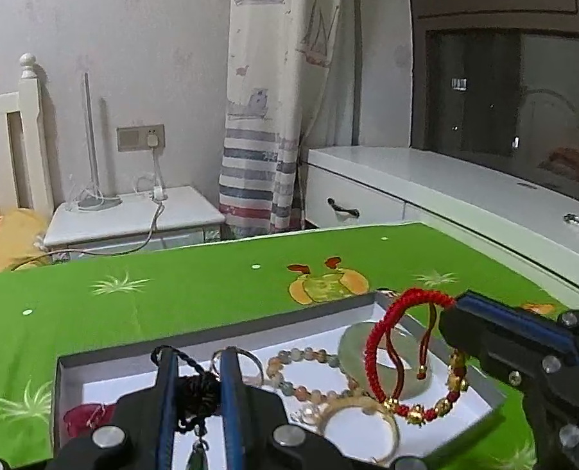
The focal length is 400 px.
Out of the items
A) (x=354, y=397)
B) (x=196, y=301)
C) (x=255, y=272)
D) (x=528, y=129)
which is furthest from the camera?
(x=528, y=129)

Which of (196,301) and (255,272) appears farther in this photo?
(255,272)

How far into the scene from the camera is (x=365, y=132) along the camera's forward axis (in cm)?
115.2

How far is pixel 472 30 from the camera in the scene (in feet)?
3.06

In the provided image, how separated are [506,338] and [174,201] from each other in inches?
49.05

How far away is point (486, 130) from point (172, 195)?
1.05 m

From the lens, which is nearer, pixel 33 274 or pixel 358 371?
pixel 358 371

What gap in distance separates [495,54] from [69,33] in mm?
1338

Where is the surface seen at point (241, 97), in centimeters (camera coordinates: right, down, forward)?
(-13.2, -42.4, 116.2)

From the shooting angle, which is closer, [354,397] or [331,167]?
[354,397]

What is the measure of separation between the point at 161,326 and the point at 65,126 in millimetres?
1163

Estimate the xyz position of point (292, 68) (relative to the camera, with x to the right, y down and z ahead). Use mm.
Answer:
(23, -410, 927)

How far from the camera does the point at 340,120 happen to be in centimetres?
109.1

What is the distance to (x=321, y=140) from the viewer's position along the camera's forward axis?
1.08 m

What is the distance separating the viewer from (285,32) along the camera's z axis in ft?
3.14

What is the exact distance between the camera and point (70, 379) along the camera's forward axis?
0.821 feet

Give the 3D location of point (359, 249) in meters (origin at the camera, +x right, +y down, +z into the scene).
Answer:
(0.099, 0.019, 0.551)

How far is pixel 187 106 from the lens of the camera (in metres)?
1.37

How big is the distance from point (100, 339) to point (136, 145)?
3.802ft

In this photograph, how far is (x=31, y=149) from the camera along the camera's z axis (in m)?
1.12

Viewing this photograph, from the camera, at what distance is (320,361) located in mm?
313

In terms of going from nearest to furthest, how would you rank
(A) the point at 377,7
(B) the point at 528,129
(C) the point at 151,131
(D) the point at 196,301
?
(D) the point at 196,301, (B) the point at 528,129, (A) the point at 377,7, (C) the point at 151,131

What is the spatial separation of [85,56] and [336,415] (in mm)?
1366
